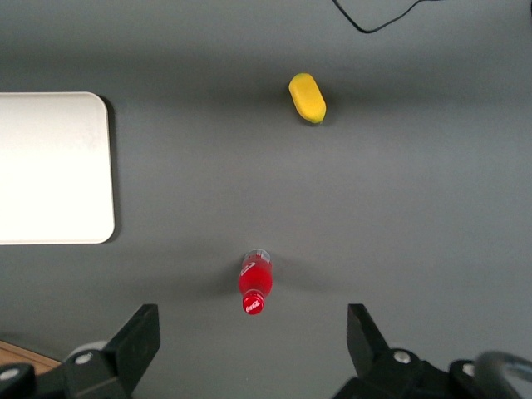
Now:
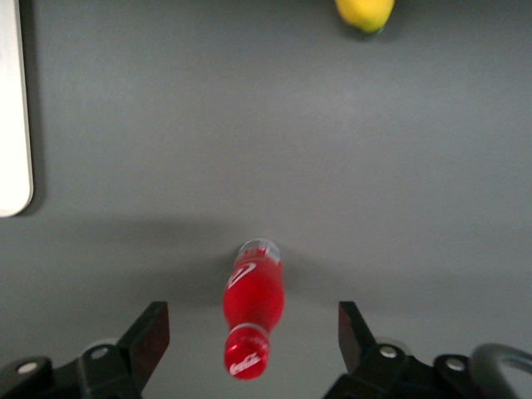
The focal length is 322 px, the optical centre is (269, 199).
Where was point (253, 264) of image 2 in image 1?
[254, 263]
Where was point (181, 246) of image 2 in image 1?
[208, 256]
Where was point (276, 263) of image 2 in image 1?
[267, 262]
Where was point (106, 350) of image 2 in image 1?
on the gripper
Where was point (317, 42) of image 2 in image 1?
[285, 128]
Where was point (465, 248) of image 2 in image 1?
[387, 247]
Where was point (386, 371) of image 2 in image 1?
on the gripper
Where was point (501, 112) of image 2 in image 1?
[400, 163]
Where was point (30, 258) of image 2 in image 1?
[112, 269]
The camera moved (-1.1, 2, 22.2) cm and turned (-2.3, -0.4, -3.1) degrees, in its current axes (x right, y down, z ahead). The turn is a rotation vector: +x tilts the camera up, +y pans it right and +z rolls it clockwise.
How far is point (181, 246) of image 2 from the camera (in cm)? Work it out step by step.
Match in image 1: (208, 256)
Lens distortion: small
Corrected for the turn = (208, 256) rotated by (2.3, 0.4, 3.1) degrees = (208, 239)
Shift in x = 208 − 181 = 27 px
Pixels from centre = 208 − 269 = -61 px
Depth = (focal length × move right − pixels from centre × move ahead) / shift = (322 × (-1.1) − (-61) × 22.2) / 27 = (-354.2 − (-1354.2)) / 27 = 1000 / 27 = 37.0 cm
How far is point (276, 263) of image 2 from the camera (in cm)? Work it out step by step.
Match in image 1: (267, 262)
Lens distortion: small
Corrected for the turn = (267, 262) rotated by (2.3, 0.4, 3.1) degrees = (266, 249)
Shift in y = 249 − 263 = -14 px
Pixels from centre = 249 − 199 = 50 px
Depth = (focal length × move down − pixels from centre × move ahead) / shift = (322 × 2 − 50 × 22.2) / (-14) = (644 − 1110) / (-14) = -466 / (-14) = 33.3 cm
